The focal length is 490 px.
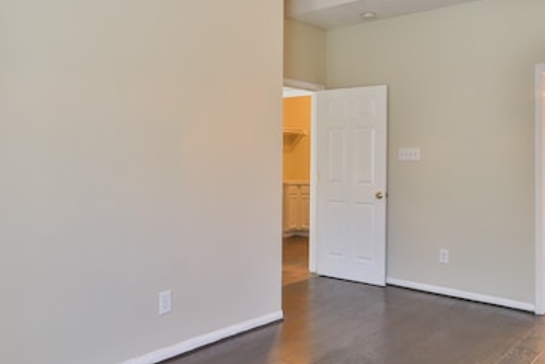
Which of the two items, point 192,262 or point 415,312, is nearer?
point 192,262

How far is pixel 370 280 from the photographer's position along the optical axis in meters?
5.01

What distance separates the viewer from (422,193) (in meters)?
4.83

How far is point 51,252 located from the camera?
2312mm

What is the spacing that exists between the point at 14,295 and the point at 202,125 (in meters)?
1.49

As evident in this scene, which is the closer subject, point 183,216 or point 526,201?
point 183,216

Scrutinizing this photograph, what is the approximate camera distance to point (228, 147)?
330 cm

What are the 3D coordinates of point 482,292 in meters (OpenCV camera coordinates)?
(1.79, 0.95, 4.54)

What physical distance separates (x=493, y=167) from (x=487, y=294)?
1.10m

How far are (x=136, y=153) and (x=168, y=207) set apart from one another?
0.40 meters

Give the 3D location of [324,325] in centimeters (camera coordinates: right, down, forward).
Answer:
(36, 106, 375)

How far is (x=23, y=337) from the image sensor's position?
2.23m

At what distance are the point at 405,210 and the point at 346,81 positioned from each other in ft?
4.73

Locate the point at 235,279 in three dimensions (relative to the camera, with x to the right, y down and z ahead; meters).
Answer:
(-0.27, 0.67, 3.43)

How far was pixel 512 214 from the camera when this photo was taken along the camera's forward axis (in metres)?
4.38

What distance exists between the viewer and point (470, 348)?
3431 millimetres

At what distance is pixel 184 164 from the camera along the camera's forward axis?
2.99 metres

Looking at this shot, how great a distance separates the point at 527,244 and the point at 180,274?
2948 millimetres

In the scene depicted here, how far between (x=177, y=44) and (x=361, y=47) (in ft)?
8.89

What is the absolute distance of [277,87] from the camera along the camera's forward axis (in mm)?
3697

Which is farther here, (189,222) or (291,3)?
(291,3)
